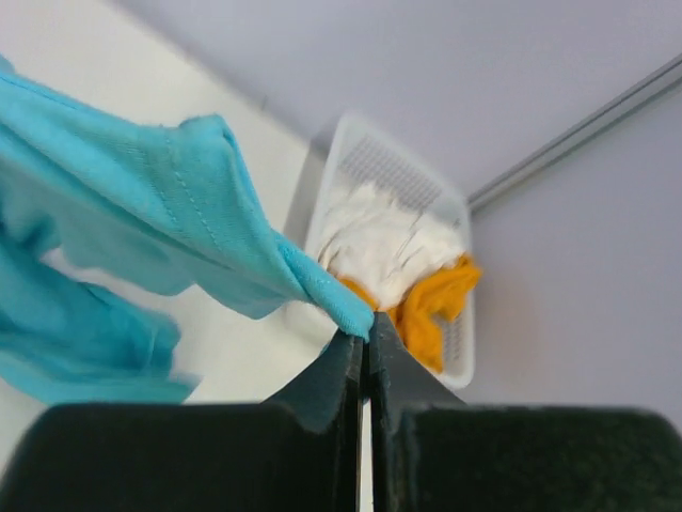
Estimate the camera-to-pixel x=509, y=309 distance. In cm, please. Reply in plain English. The camera is 60.3 cm from pixel x=509, y=309.
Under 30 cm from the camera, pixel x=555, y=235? No
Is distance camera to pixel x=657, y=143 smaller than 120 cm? Yes
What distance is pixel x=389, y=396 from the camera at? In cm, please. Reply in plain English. Close to 7.8 cm.
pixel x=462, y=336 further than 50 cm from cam Yes
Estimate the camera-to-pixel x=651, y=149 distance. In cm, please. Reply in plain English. It's roughly 54.3 cm from the lens.
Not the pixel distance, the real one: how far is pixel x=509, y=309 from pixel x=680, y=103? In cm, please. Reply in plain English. Looks like 32.9 cm.
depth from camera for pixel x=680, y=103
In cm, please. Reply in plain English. About 54.1 cm.
